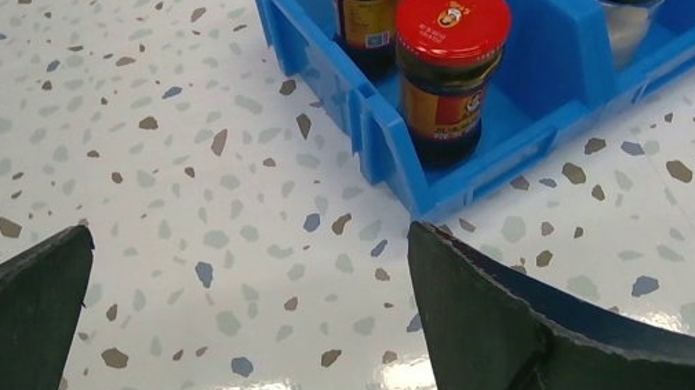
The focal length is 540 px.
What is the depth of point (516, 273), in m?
0.103
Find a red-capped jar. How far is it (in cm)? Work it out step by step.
Position in the image: (454, 21)
Edges: (401, 72), (492, 72)
Size in the image = 492 - 401 = 91 px
Physical size ≈ 5.3 cm
Distance from the camera = focal length * physical size / size in the image = 540 * 5.3 / 91 = 31.5 cm
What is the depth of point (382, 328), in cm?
35.8
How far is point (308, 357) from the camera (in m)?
0.356
